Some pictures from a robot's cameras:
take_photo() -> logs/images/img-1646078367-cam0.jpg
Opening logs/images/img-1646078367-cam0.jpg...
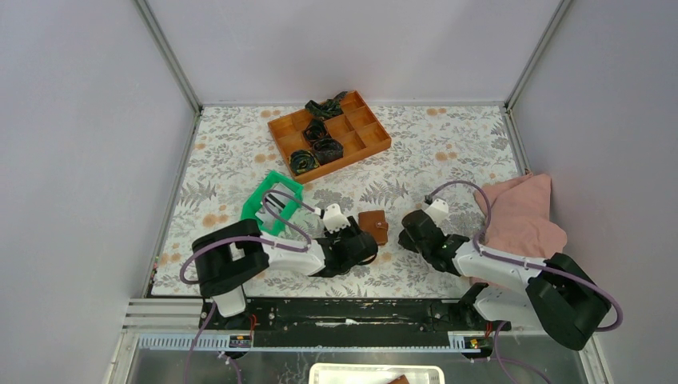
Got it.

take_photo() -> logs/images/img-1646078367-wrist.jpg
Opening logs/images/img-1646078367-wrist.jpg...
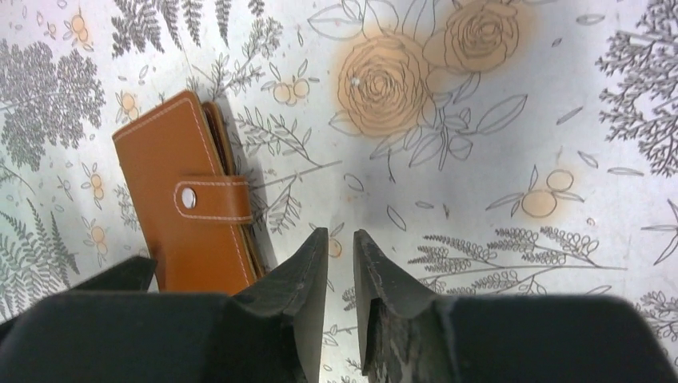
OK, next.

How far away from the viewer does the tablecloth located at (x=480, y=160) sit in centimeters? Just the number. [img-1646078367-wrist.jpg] 13.5
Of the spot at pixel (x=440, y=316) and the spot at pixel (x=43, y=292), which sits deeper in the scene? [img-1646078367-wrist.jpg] spot at pixel (x=43, y=292)
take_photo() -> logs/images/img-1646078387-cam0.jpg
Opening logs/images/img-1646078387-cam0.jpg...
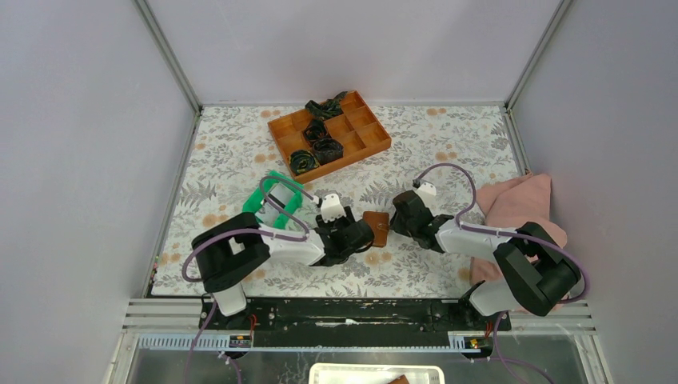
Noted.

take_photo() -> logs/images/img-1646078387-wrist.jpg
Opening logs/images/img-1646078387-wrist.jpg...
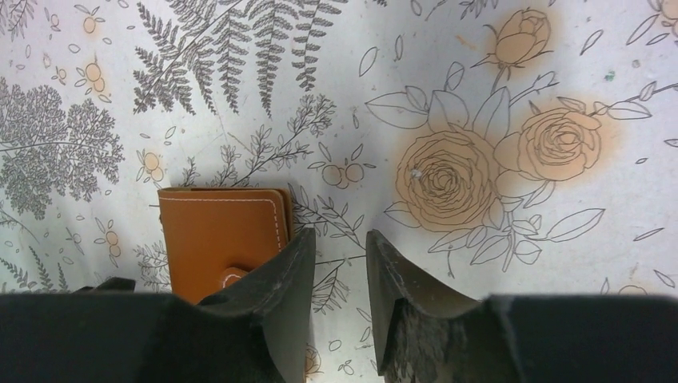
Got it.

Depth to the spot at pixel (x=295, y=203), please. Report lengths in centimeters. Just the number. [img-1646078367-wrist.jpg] 17.0
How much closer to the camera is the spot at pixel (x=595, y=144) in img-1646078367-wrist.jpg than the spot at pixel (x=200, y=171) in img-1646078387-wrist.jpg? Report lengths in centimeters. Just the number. 5.7
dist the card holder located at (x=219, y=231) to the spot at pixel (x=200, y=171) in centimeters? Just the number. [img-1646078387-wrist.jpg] 4.0
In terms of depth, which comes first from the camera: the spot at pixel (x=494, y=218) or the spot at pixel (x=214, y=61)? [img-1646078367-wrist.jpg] spot at pixel (x=494, y=218)
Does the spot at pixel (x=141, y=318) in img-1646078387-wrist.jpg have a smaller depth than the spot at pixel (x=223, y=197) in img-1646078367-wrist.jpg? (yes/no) yes
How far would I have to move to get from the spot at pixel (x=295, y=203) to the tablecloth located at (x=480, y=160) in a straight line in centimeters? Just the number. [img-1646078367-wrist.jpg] 8.6
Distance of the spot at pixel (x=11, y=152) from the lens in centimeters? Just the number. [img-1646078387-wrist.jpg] 22.5
